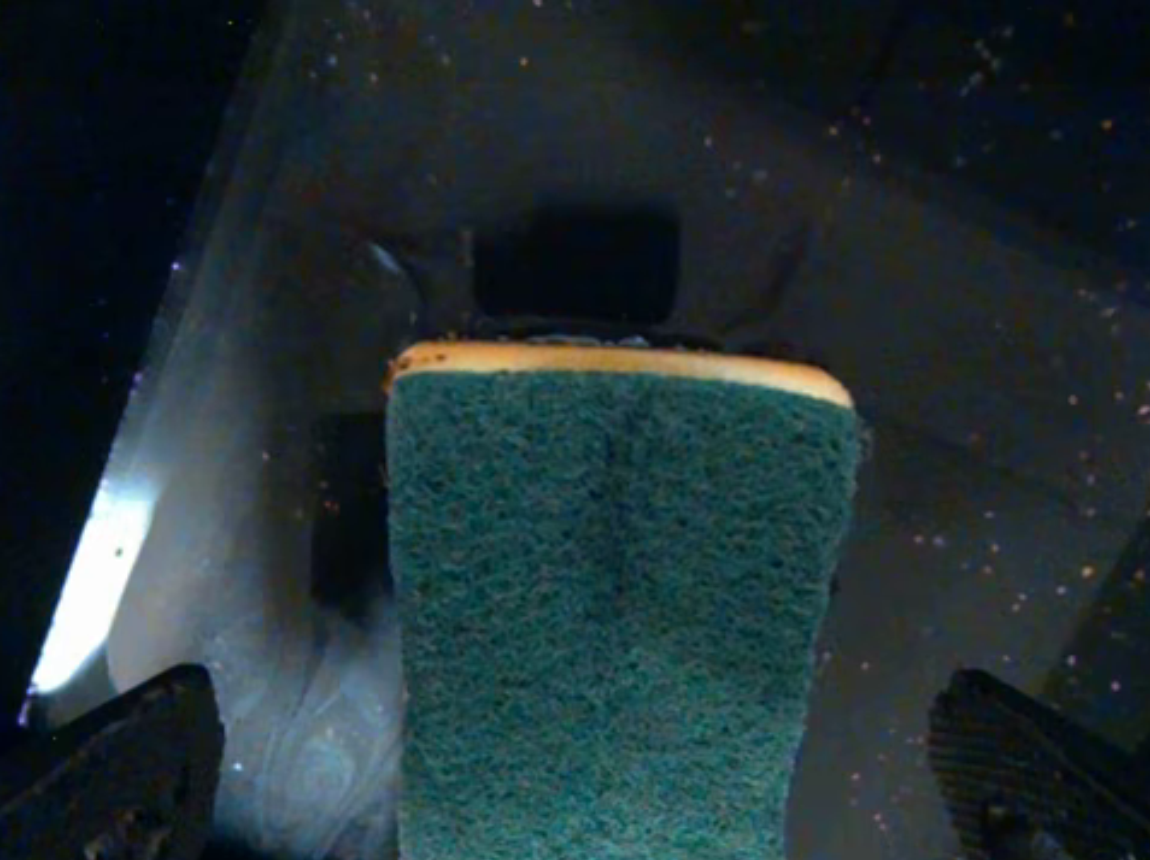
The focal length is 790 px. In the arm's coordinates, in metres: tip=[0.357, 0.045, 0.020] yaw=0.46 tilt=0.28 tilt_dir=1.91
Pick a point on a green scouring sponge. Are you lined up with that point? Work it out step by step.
Green scouring sponge: at (620, 629)
Going straight down, the gripper lands at: (566, 687)
Offset right in the image ≈ 0.007 m
Offset up in the image ≈ 0.009 m
Image right, in the arm's axes = (cos(yaw), sin(yaw)) = (cos(0.46), sin(0.46)) = (0.896, 0.444)
Image up, in the arm's axes = (-sin(yaw), cos(yaw)) = (-0.444, 0.896)
Move = offset right * image right + offset up * image up = 0.007 * (0.896, 0.444) + 0.009 * (-0.444, 0.896) = (0.002, 0.011) m
New position = tip + move = (0.357, 0.045) + (0.002, 0.011) = (0.359, 0.056) m
Distance to move = sqrt(0.002^2 + 0.011^2) = 0.011 m
Lined up (within 0.02 m)? 0.011 < 0.02, so yes
